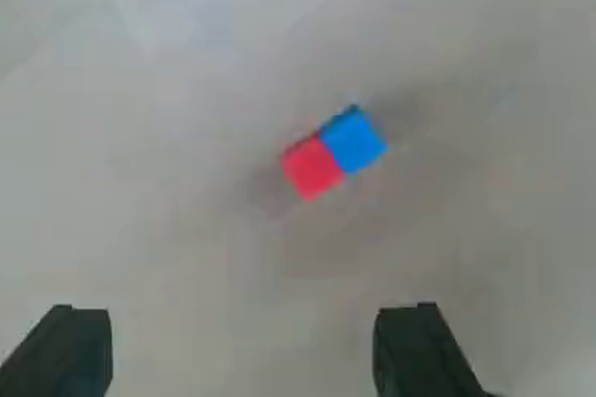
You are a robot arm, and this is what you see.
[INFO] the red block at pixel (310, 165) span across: 36 mm
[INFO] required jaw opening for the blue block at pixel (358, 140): 37 mm
